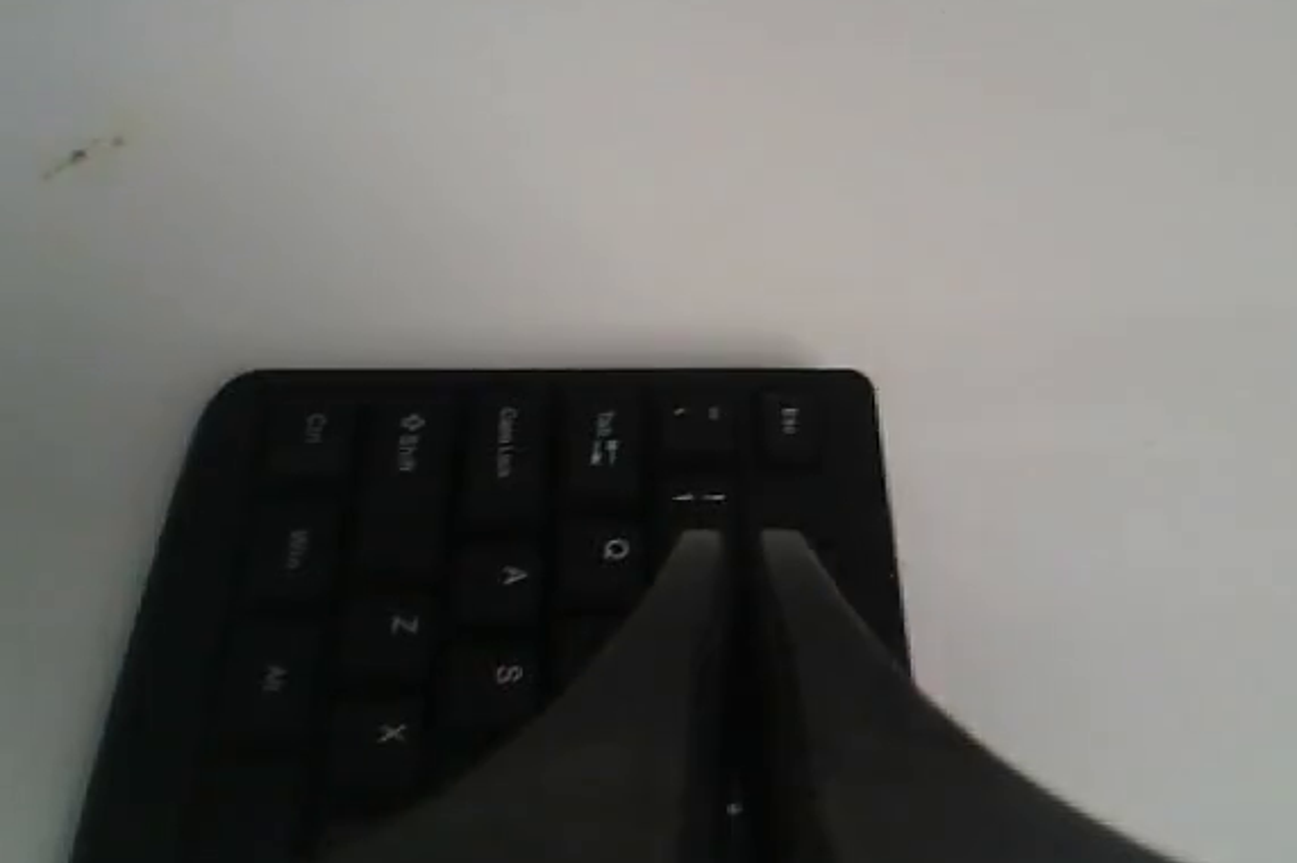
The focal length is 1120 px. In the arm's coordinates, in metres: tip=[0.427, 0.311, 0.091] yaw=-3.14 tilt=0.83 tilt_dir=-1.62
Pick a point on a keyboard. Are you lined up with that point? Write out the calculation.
Keyboard: at (412, 543)
Where the gripper would land if lowered straight down: (688, 787)
Offset right in the picture ≈ -0.054 m
Offset up in the picture ≈ 0.039 m
Picture right, in the arm's axes = (cos(yaw), sin(yaw)) = (cos(-3.14), sin(-3.14)) = (-1.000, -0.002)
Picture up, in the arm's axes = (-sin(yaw), cos(yaw)) = (0.002, -1.000)
Move = offset right · picture right + offset up · picture up = -0.054 · (-1.000, -0.002) + 0.039 · (0.002, -1.000) = (0.054, -0.039) m
Goal = tip + move = (0.427, 0.311) + (0.054, -0.039) = (0.481, 0.272) m
Length of the move = √(0.054² + (-0.039)²) = 0.067 m
Lined up (within 0.02 m)? 0.067 ≥ 0.02, so no
